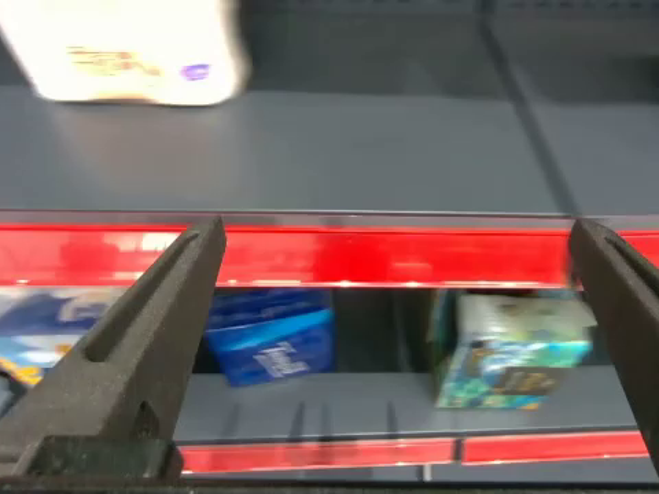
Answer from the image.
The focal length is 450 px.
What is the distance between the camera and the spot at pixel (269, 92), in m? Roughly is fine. approx. 0.37 meters
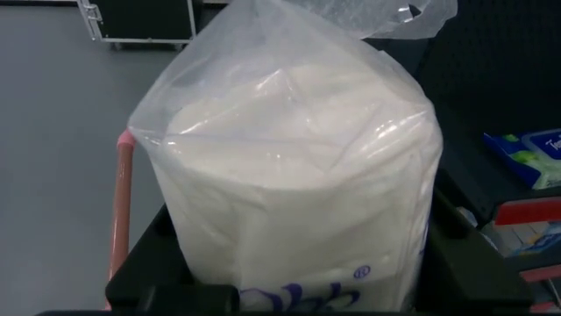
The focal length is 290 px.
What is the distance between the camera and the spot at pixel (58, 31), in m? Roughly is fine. approx. 2.23 meters
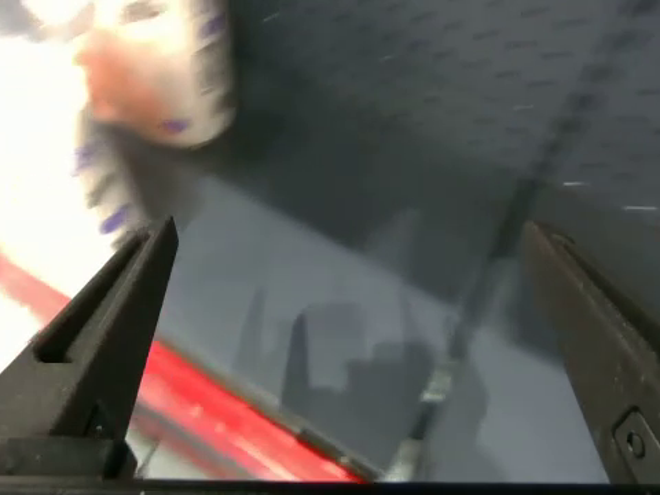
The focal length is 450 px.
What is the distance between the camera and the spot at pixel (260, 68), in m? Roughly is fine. approx. 0.49 meters
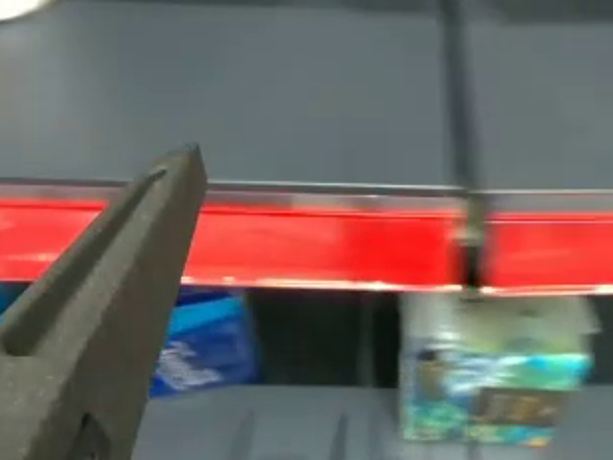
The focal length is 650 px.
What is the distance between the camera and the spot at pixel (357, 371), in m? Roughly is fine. approx. 0.68 meters
